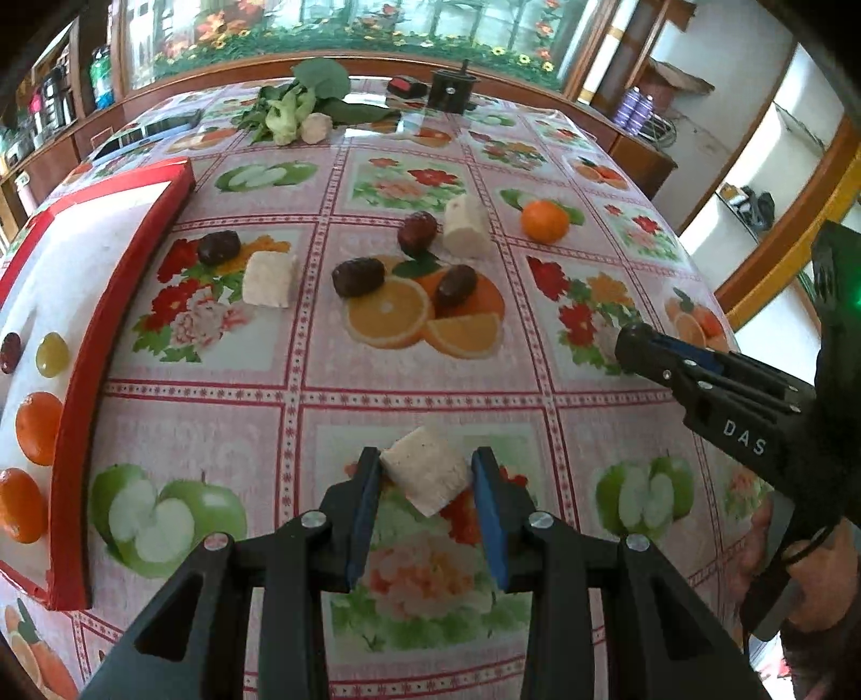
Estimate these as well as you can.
With a gradient filter shading the lower part of the frame, which of the orange at (544, 220) or the pale white fruit chunk receives heavier shading?
The pale white fruit chunk
Would a depth camera at this viewpoint give the orange at (544, 220) a greater depth reading than the pale white fruit chunk?
Yes
If the gripper ignored the item closer to the image's top edge, which of the orange at (544, 220) or the pale white fruit chunk would it pick?
The pale white fruit chunk
Which of the pale white fruit chunk or the orange at (544, 220) could the wrist camera touch with a shorter straight move?
The pale white fruit chunk
